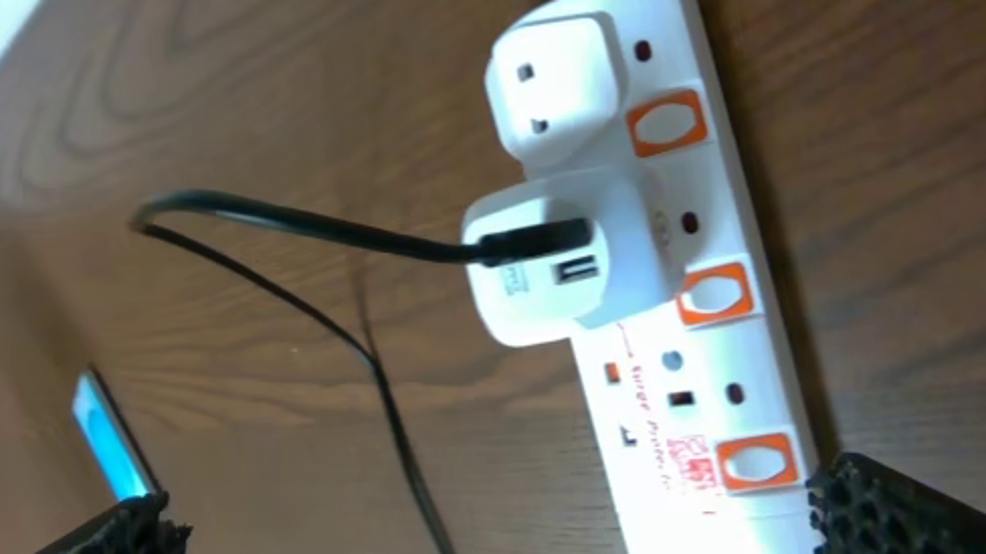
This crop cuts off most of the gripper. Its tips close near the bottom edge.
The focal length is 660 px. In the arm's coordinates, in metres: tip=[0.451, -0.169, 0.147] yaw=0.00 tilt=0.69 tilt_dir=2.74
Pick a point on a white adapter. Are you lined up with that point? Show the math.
White adapter: pixel (603, 83)
Spot straight below the gripper: (739, 345)
Gap right in the picture: about -0.044 m
Gap up in the picture: about 0.079 m
Picture right, in the arm's axes = (cos(yaw), sin(yaw)) = (cos(0.00), sin(0.00)) = (1.000, 0.000)
Picture up, in the arm's axes = (-sin(yaw), cos(yaw)) = (0.000, 1.000)
Move = gap right * picture right + gap up * picture up = -0.044 * (1.000, 0.000) + 0.079 * (0.000, 1.000) = (-0.044, 0.079) m
Target = tip + move = (0.451, -0.169) + (-0.044, 0.079) = (0.407, -0.090) m
Length of the move = sqrt((-0.044)^2 + 0.079^2) = 0.090 m
Lined up (within 0.02 m)? 0.090 >= 0.02, so no
